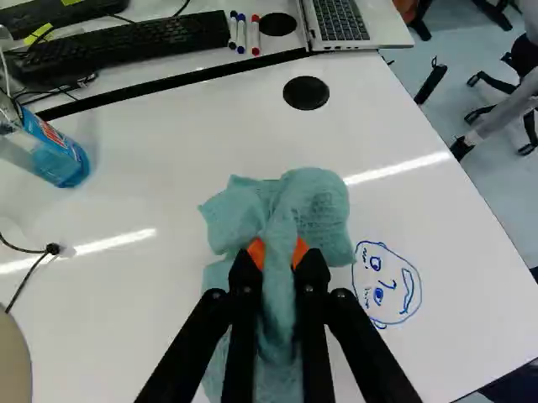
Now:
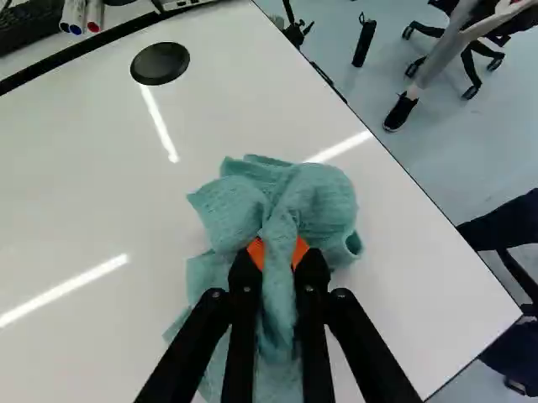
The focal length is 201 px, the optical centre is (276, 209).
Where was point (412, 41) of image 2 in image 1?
[476, 90]
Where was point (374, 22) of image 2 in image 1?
[445, 67]
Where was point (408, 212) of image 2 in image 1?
[495, 249]
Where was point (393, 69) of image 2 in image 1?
[453, 112]
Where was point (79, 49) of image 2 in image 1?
[239, 67]
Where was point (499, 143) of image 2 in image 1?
out of view
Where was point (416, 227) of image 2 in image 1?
[500, 261]
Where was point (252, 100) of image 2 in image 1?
[378, 136]
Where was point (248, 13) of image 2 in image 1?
[376, 65]
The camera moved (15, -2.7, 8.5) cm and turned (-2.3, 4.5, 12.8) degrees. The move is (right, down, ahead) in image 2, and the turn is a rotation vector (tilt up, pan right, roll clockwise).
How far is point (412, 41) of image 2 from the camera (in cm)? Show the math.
In image 1: (476, 90)
Lens distortion: too large to triangulate
Estimated depth ~ 145.5 cm
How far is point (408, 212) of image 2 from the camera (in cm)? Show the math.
In image 1: (495, 249)
Lens distortion: too large to triangulate
Estimated depth ~ 22.0 cm
